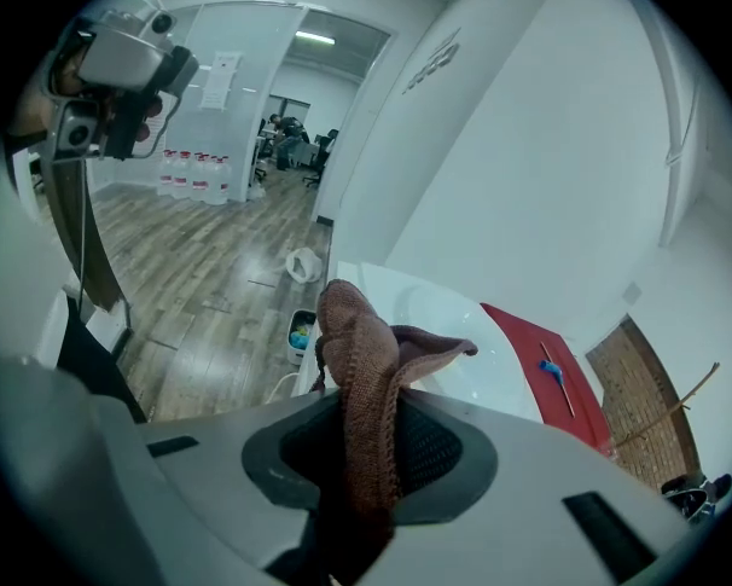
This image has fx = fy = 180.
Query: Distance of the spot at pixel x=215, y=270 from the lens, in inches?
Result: 43.7 in.
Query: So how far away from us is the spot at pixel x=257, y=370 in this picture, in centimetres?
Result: 80.4 cm.
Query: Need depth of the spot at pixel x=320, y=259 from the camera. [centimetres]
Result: 168.9 cm.
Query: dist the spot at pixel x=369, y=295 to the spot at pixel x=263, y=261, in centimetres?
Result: 146.9 cm.
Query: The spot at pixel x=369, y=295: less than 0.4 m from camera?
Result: Yes.
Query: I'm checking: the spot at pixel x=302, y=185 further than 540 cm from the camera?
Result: No.
